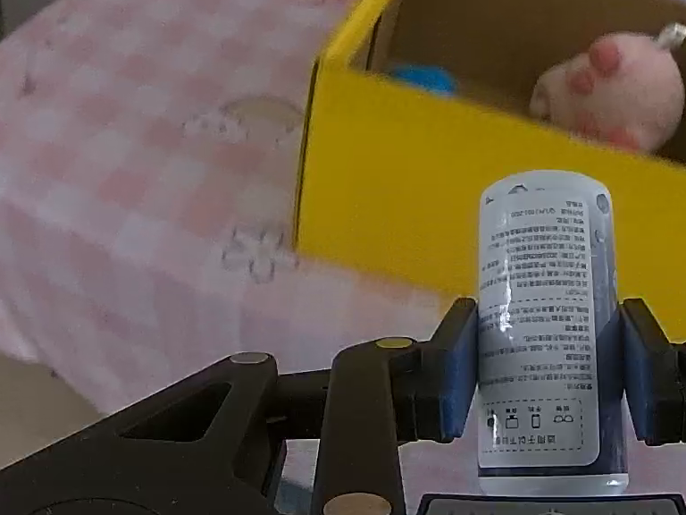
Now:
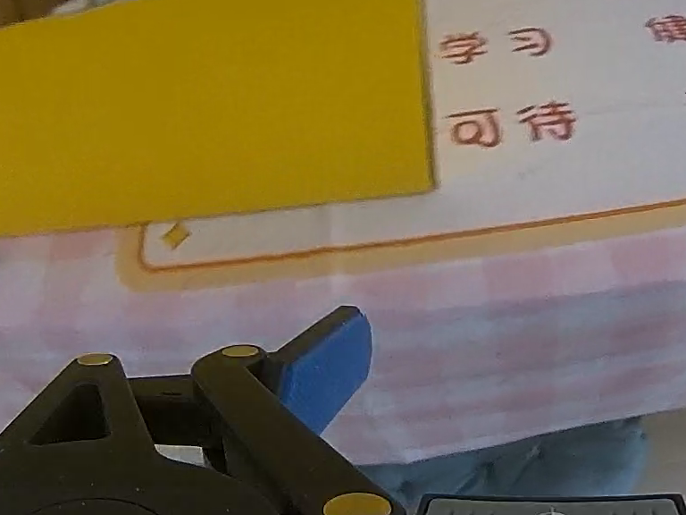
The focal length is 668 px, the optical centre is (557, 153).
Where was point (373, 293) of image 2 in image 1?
hidden
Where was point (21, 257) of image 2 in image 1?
[326, 272]
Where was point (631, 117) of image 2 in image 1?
out of view
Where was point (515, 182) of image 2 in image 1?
out of view
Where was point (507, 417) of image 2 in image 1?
out of view
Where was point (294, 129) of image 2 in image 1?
[653, 277]
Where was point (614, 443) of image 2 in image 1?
out of view
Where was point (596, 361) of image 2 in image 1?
out of view
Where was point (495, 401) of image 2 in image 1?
out of view
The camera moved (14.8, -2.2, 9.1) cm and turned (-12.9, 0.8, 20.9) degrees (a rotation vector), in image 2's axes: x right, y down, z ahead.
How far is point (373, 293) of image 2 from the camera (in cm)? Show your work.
Same point in image 1: hidden, so can't triangulate
Estimated depth ≈ 25.2 cm
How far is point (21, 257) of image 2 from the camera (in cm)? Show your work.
Same point in image 1: (326, 272)
Lens distortion: too large to triangulate
Estimated depth ≈ 23.8 cm
